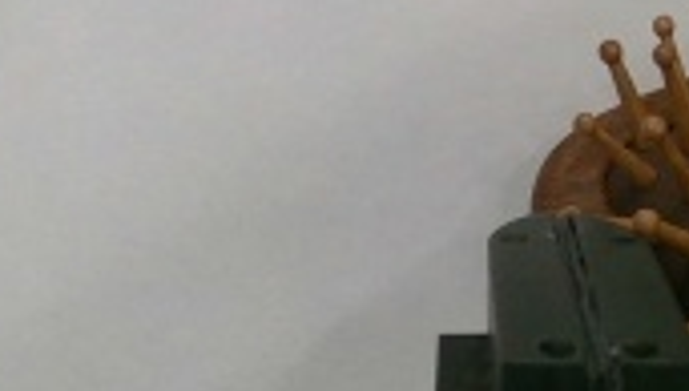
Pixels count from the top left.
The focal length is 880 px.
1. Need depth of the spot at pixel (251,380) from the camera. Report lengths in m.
0.131 m
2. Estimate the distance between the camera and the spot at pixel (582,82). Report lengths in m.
0.153 m
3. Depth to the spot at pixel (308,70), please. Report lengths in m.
0.167 m
